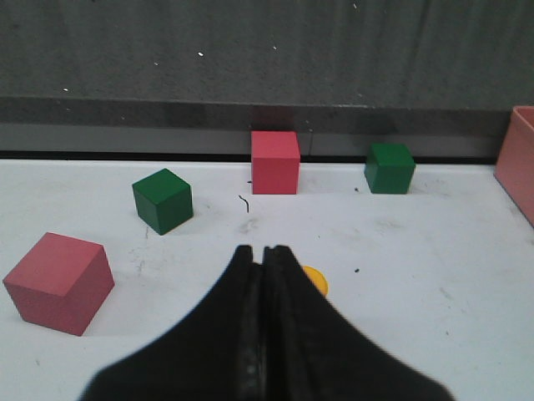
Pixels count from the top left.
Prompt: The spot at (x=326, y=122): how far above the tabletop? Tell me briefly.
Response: Measured up from the tabletop, the spot at (x=326, y=122) is at 7.1 cm.

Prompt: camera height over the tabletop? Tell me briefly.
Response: The camera is 34.7 cm above the tabletop.

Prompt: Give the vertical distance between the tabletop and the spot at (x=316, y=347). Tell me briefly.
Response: Measured up from the tabletop, the spot at (x=316, y=347) is at 28.3 cm.

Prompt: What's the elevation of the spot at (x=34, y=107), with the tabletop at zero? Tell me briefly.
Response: Measured up from the tabletop, the spot at (x=34, y=107) is at 7.9 cm.

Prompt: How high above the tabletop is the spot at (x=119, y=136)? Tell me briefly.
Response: The spot at (x=119, y=136) is 3.5 cm above the tabletop.

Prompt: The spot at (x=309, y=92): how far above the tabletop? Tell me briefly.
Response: The spot at (x=309, y=92) is 9.7 cm above the tabletop.

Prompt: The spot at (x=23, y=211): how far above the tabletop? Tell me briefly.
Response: Relative to the tabletop, the height of the spot at (x=23, y=211) is 0.0 cm.

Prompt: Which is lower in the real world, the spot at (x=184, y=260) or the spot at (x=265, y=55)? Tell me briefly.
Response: The one that's lower is the spot at (x=184, y=260).

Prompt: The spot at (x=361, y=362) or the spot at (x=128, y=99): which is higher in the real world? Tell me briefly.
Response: The one that's higher is the spot at (x=361, y=362).

